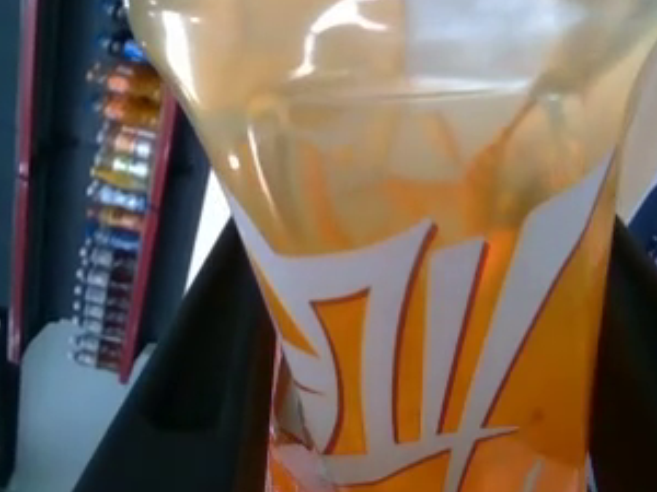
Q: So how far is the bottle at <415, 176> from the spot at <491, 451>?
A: The distance is about 3.8cm.
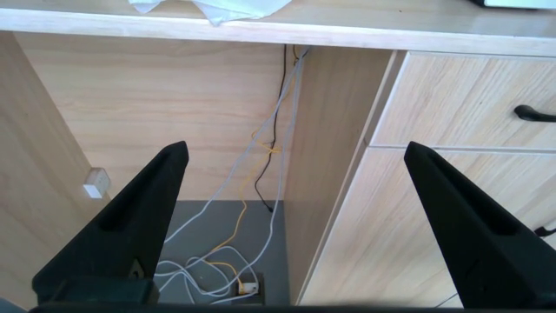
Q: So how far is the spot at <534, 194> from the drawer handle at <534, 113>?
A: The distance is about 25.9cm.
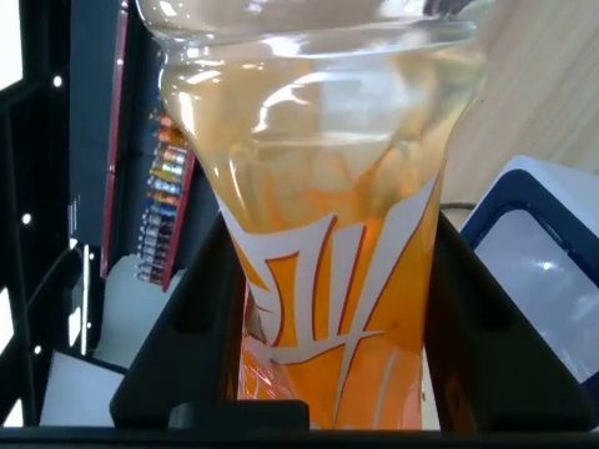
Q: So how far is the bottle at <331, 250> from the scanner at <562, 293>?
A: The distance is about 10.6cm.
